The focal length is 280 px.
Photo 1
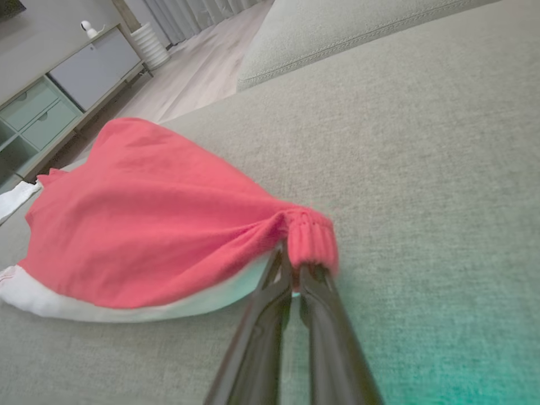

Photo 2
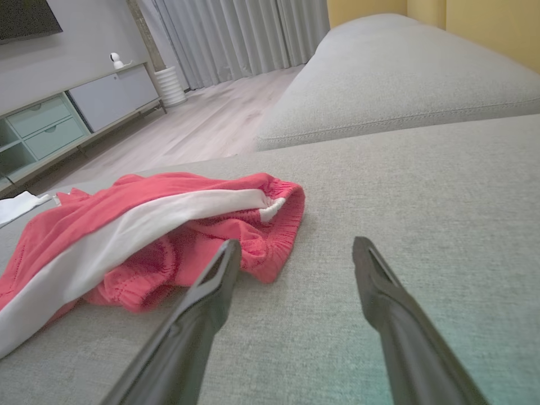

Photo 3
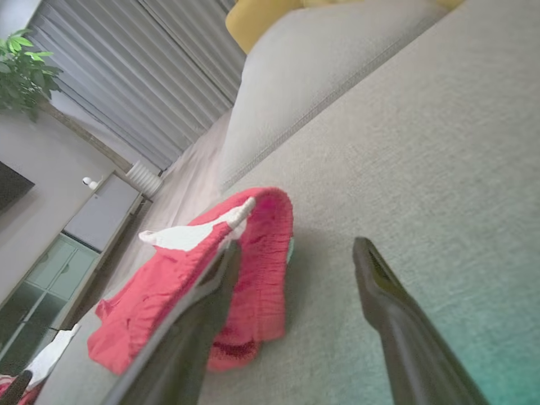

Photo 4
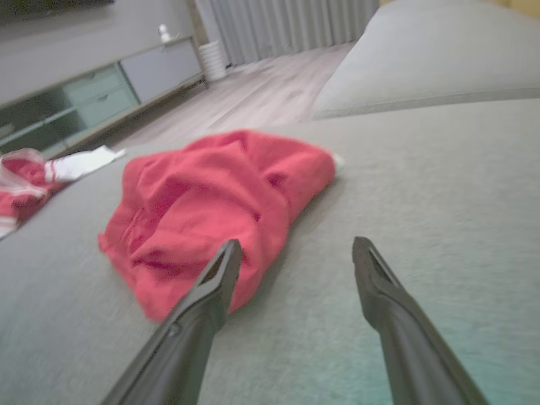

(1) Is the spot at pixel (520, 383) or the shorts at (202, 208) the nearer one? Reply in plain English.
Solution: I'd say the spot at pixel (520, 383).
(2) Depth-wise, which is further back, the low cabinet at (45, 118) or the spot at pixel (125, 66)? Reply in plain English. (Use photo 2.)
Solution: It's the spot at pixel (125, 66).
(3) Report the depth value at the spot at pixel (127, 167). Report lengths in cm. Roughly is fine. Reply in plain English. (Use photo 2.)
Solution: About 181 centimeters.
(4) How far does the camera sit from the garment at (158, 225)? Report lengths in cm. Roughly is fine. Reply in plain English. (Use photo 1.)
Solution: Approximately 14 centimeters.
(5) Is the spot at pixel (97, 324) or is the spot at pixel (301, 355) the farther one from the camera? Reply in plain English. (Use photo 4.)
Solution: That's the spot at pixel (97, 324).
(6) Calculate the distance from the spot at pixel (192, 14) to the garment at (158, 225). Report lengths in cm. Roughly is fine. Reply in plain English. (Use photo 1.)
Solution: 399 centimeters
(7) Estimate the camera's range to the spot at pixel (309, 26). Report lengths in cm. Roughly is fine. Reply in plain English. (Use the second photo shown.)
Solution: It's roughly 315 centimeters from the lens.
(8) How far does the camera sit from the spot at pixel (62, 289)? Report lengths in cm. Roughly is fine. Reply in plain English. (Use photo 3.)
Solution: 193 centimeters, roughly.
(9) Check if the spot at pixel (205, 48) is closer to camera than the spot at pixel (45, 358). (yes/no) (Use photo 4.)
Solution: No
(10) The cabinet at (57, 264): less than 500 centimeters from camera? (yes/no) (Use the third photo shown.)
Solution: Yes
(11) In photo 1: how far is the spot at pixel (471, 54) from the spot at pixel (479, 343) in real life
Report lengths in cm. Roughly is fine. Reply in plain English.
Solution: Roughly 19 centimeters.
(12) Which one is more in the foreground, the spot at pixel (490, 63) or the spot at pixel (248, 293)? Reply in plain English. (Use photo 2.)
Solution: It's the spot at pixel (248, 293).
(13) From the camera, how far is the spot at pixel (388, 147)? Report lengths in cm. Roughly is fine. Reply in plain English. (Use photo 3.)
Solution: It's 19 centimeters away.
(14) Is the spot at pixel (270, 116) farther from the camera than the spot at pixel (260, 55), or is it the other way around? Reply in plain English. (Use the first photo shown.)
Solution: The spot at pixel (260, 55) is the more distant one.
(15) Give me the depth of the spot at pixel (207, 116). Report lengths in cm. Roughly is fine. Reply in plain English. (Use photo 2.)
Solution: It's 238 centimeters away.
